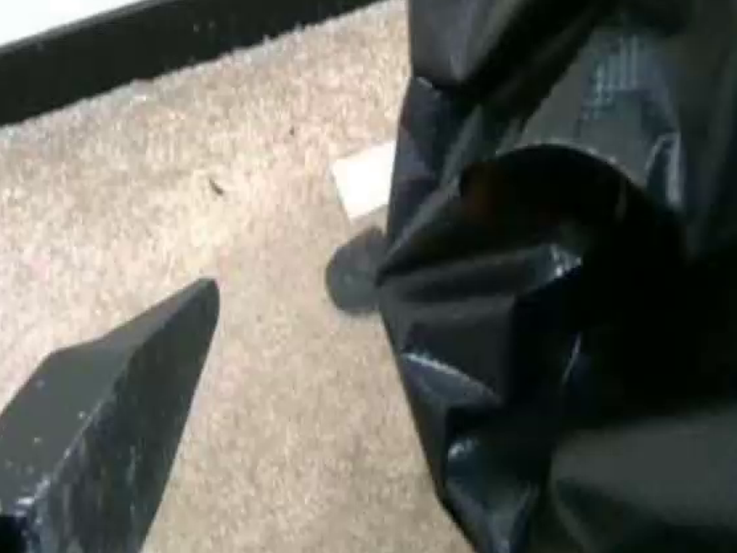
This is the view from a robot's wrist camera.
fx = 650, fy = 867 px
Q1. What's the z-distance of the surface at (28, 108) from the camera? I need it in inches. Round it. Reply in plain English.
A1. Its depth is about 23 inches.

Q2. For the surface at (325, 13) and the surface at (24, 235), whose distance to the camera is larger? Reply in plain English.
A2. The surface at (325, 13) is further away.

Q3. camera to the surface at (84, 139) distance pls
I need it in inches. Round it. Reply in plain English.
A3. Depth: 22 inches.

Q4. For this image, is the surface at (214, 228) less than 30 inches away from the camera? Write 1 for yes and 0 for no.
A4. 1

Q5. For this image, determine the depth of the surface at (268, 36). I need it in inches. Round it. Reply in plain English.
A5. I'd say 24 inches.

